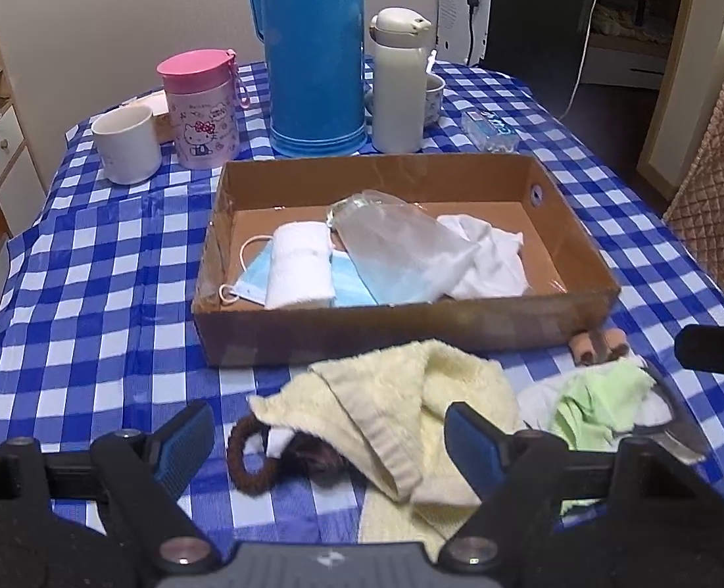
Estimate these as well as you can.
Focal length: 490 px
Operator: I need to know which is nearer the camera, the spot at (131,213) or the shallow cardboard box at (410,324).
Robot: The shallow cardboard box at (410,324)
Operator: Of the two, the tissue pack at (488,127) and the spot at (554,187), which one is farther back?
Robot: The tissue pack at (488,127)
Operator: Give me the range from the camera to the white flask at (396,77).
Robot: About 543 mm
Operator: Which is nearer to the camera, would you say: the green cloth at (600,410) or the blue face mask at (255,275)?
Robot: The green cloth
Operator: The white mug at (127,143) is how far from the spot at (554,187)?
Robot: About 485 mm
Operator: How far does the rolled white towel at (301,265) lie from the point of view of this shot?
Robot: About 419 mm
